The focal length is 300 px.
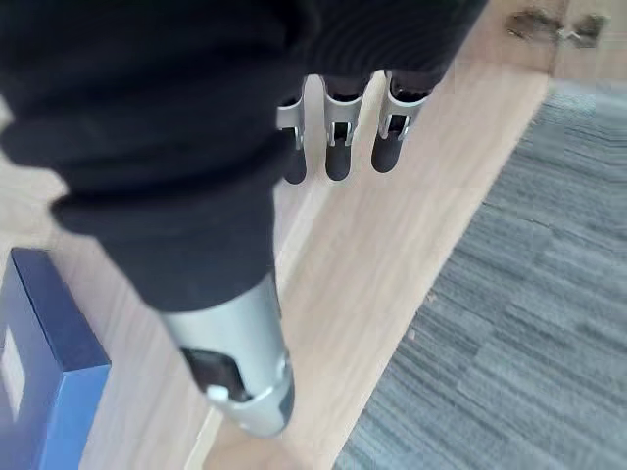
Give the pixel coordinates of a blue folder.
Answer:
(40,363)

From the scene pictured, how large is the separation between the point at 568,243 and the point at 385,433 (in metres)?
0.451

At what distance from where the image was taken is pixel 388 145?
148 mm

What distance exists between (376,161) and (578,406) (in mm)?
522

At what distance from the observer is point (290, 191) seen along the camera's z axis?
172 millimetres

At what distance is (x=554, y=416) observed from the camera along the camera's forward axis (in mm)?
434

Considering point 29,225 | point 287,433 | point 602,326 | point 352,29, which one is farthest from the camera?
point 287,433

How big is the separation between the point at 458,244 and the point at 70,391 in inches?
22.16

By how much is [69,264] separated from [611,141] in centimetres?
75.6

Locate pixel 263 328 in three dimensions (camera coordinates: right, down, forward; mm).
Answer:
(-10, 20, 72)

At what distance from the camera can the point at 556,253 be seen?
0.457 m

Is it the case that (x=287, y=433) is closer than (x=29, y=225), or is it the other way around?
(x=29, y=225)

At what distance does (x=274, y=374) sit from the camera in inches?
3.22

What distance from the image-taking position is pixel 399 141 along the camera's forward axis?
149mm

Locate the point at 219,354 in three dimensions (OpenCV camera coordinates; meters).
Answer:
(-0.019, 0.025, 0.069)

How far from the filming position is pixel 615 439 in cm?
39.2

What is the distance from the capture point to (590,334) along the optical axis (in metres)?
0.423

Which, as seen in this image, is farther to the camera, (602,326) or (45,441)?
(602,326)
